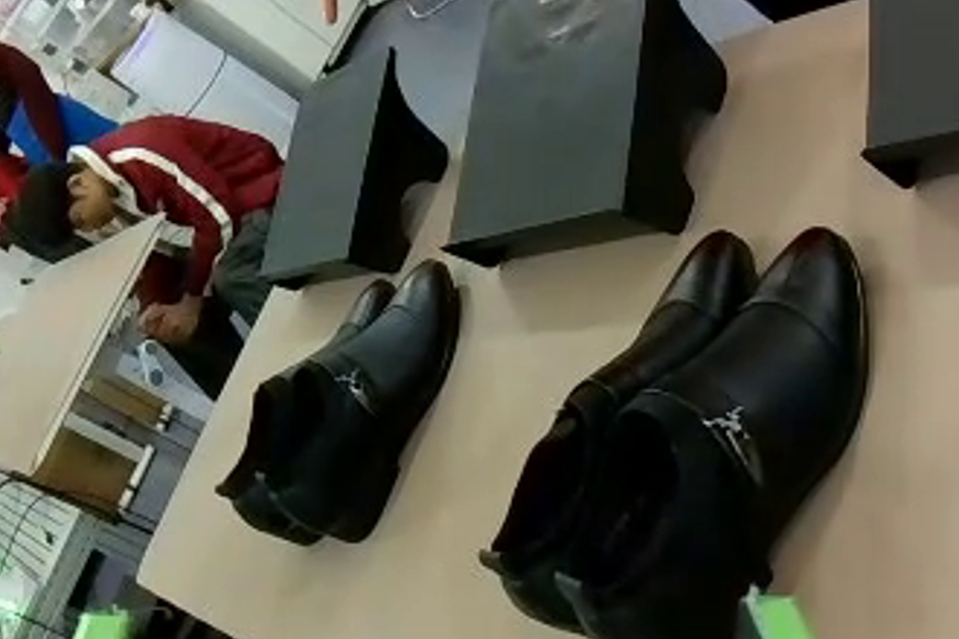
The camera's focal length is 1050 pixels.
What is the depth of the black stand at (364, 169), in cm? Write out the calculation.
Physical span ≈ 24.3 cm
Edges: (339, 274), (393, 54)
Span in the image = sqrt((393 - 339)^2 + (274 - 54)^2) = 227 px
Depth = focal length * physical span / span in the image = 1050 * 24.3 / 227 = 112.4 cm
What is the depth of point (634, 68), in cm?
73.2
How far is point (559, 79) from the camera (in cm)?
80.7
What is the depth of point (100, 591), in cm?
209.7
